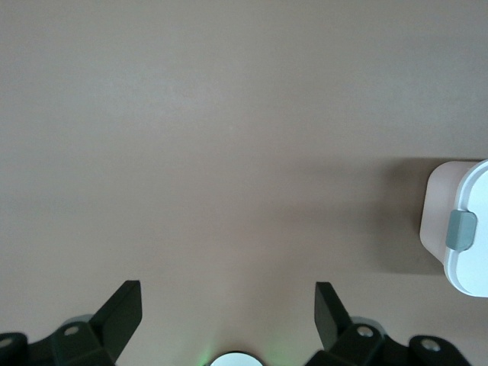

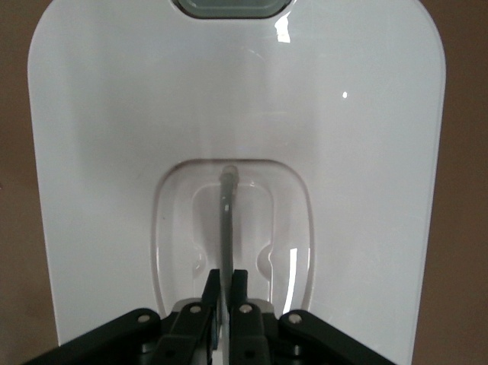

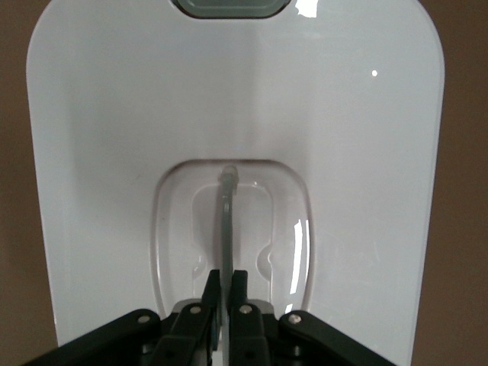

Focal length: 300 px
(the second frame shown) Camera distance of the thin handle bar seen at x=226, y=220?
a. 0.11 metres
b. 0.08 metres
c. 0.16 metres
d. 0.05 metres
c.
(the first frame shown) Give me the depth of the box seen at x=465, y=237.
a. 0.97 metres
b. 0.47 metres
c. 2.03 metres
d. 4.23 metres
b.
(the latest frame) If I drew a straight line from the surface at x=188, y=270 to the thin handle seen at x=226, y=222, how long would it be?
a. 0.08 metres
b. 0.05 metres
b.
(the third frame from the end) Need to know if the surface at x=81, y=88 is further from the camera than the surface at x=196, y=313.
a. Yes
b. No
b.
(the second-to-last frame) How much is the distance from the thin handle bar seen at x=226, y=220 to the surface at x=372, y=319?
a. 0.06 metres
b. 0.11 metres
b.
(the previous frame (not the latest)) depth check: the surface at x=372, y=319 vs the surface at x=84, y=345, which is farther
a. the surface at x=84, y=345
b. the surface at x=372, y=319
b.
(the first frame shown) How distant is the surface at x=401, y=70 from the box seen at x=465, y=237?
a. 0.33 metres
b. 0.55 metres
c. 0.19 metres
a.
